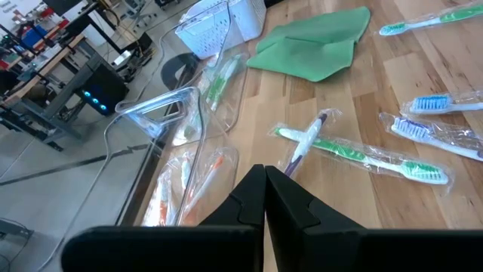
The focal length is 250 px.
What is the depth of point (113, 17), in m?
4.11
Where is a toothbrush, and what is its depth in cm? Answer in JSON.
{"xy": [418, 171], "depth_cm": 19.9}
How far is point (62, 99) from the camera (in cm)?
277.4
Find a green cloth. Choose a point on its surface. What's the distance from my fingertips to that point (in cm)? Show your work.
Where the fingertips would meet: pixel (265, 180), depth: about 11.0 cm
Green cloth: pixel (306, 49), depth: about 38.6 cm
Forward = object depth - fingertip depth = 38.6 - 11.0 = 27.6 cm
Right of the fingertips: about 9.0 cm
Down from the fingertips: about -15.9 cm
Total distance = sqrt(forward^2 + right^2 + down^2) = sqrt(27.6^2 + 9.0^2 + (-15.9)^2) = 33.1 cm
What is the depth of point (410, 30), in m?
0.32
